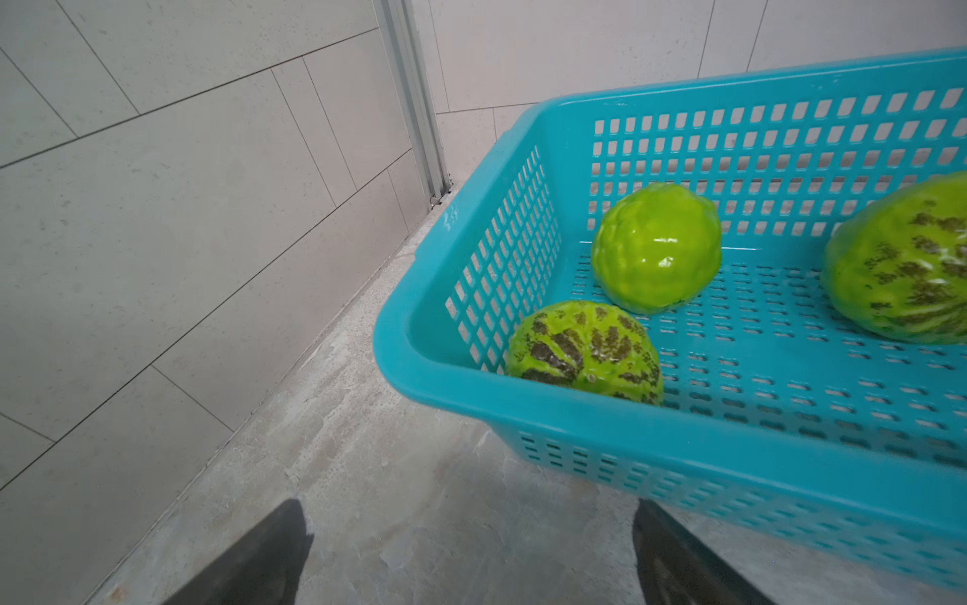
> In the image seen by the wrist camera, must the arm shift upward or downward to aim at the blue basket seen at x=844, y=463? Tell me briefly.
Up.
> From the jaws, how far left or right is the blue basket seen at x=844, y=463? Answer in inches. Tell me briefly.
2.8 inches right, more or less.
